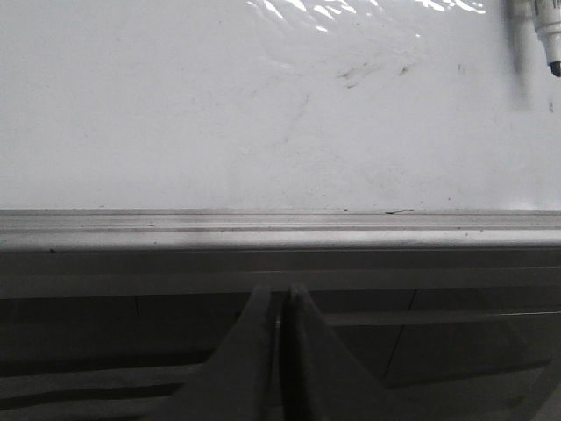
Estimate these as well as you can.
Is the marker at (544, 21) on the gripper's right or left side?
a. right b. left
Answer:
a
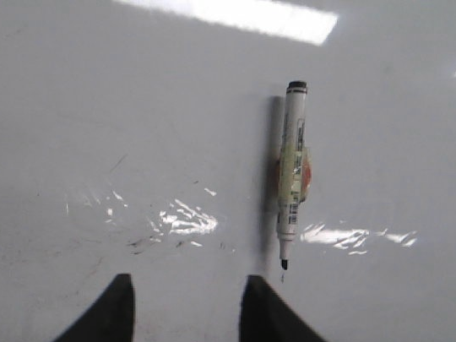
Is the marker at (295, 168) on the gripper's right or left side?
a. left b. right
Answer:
b
